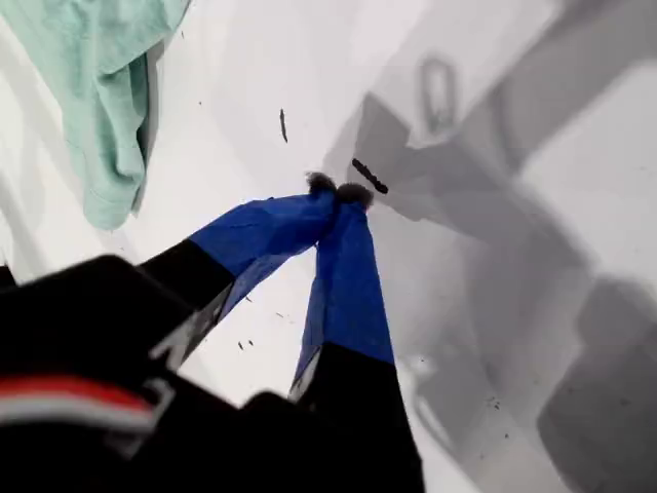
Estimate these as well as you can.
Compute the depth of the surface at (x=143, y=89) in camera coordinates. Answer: ~22.3 cm
